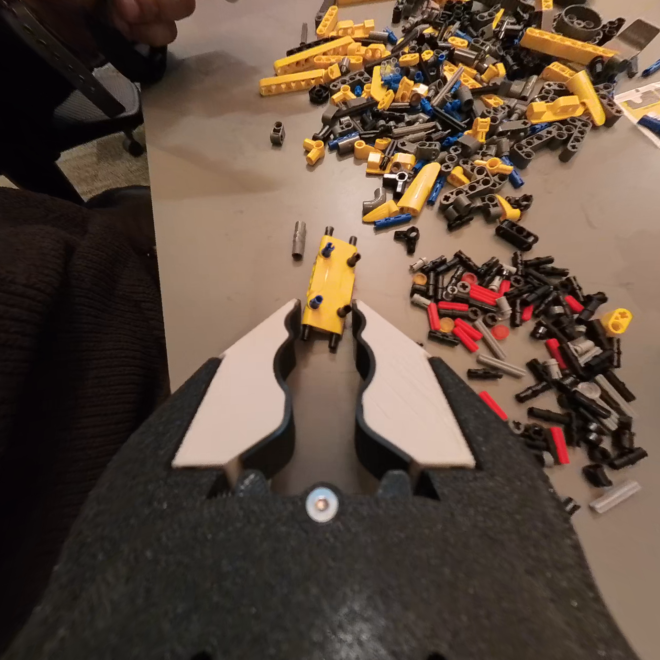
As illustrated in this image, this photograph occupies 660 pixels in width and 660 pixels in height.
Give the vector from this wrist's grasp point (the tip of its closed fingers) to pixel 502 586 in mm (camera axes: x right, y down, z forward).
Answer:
(26, 54, -110)

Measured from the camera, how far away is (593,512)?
0.125 meters

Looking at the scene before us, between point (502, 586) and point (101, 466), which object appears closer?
point (502, 586)

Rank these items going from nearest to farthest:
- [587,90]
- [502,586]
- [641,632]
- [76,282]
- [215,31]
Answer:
[502,586] → [641,632] → [76,282] → [587,90] → [215,31]

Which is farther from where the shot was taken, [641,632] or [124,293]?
[124,293]

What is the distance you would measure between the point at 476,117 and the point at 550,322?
0.149 meters

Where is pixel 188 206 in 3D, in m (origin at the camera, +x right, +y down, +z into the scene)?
(-0.099, -0.087, 0.194)

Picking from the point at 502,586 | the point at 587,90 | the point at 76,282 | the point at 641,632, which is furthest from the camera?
the point at 587,90

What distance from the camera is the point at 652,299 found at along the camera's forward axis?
0.507 feet

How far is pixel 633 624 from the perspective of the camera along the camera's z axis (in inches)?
4.40

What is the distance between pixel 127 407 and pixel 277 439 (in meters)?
0.144

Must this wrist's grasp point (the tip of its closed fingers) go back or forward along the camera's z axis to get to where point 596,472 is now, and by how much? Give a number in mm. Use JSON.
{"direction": "back", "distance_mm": 29}

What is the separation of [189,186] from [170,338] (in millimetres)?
116

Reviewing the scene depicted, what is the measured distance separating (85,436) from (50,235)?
4.68 inches

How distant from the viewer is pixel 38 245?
15.3 centimetres

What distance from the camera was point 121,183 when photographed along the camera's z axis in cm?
116.0

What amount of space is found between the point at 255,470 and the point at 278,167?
0.205 m

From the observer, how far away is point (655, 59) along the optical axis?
0.214 m

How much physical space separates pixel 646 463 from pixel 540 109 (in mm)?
219

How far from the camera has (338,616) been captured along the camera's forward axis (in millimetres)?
40

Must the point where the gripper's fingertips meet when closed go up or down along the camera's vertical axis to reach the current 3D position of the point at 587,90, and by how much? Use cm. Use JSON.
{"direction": "up", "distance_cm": 14.9}

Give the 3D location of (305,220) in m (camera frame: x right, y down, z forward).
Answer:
(-0.016, -0.074, 0.186)

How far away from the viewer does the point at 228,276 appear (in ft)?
0.575

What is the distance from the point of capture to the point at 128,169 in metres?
1.184

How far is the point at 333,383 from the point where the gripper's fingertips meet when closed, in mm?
43

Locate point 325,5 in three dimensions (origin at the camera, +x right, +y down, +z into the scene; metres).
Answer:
(-0.004, -0.292, 0.250)

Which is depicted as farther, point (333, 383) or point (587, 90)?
point (587, 90)
